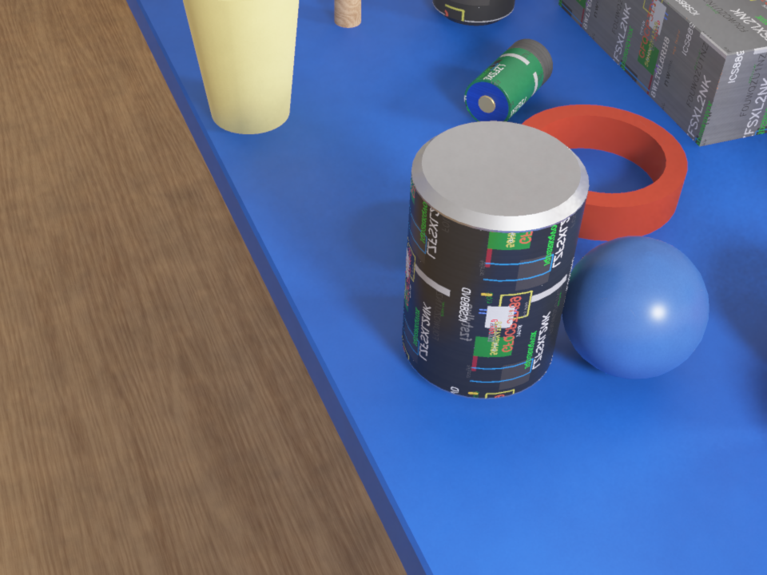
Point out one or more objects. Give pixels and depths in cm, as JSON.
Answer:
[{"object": "ball", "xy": [635, 307], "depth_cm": 42.3}, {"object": "can", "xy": [489, 255], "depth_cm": 39.0}]

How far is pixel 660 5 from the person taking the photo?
61.5cm

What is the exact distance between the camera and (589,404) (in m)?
0.456

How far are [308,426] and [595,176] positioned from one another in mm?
787

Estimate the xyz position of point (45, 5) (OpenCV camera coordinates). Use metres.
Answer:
(-0.730, -0.607, 2.103)

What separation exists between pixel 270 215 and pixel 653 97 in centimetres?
27.3

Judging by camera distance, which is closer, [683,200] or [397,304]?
[397,304]

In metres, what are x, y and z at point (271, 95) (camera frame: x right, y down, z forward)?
(-0.068, -0.116, 0.590)

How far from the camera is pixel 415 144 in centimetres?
60.3

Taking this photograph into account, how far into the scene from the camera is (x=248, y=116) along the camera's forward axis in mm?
596

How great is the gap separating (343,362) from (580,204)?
5.65 inches

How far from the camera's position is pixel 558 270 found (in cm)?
40.9

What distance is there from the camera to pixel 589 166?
1.940 feet

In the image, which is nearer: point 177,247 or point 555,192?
point 555,192

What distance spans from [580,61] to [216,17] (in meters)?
0.268

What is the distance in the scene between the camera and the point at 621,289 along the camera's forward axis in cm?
42.6

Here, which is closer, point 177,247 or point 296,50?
point 296,50

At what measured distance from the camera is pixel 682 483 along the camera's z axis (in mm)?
425
